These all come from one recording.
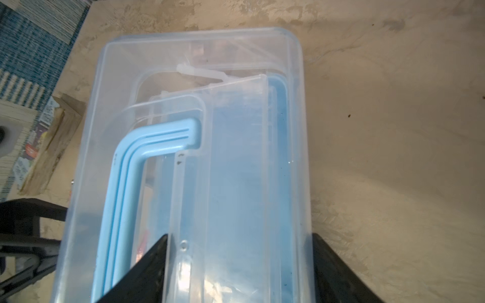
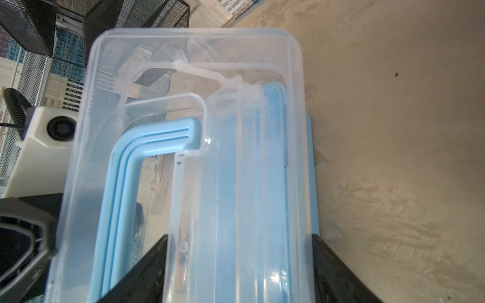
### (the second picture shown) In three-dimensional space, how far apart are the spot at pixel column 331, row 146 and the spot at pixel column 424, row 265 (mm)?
115 mm

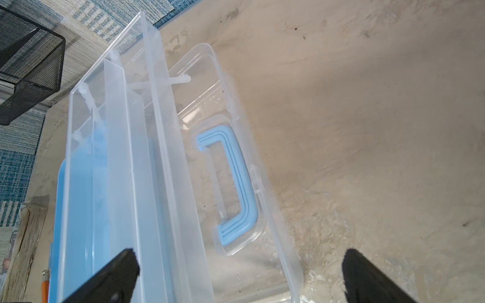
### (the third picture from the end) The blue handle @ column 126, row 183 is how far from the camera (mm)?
106 mm

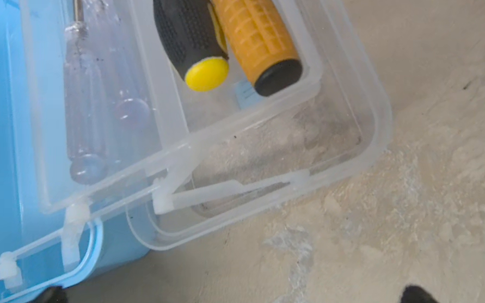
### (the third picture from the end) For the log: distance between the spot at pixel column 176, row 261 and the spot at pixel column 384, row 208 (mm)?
177 mm

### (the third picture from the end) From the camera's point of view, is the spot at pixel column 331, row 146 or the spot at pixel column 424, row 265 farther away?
the spot at pixel column 331, row 146

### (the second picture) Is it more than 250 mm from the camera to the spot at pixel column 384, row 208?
no

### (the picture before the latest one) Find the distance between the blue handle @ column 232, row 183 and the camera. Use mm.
251 mm

